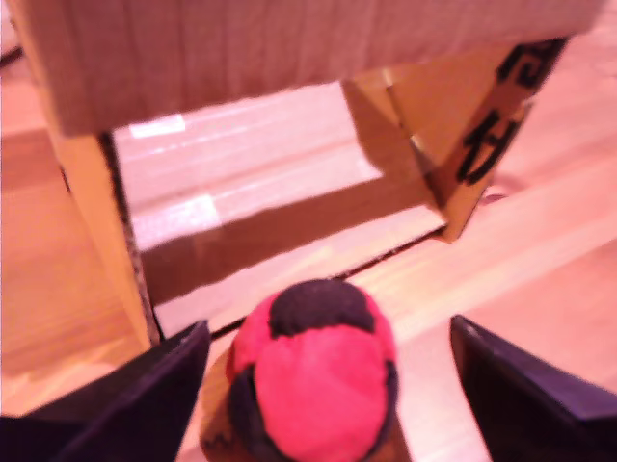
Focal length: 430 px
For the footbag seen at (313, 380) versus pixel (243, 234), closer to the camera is the footbag seen at (313, 380).
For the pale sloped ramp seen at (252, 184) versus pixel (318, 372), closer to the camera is pixel (318, 372).
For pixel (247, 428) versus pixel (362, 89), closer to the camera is pixel (247, 428).
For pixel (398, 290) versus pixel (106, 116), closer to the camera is pixel (106, 116).
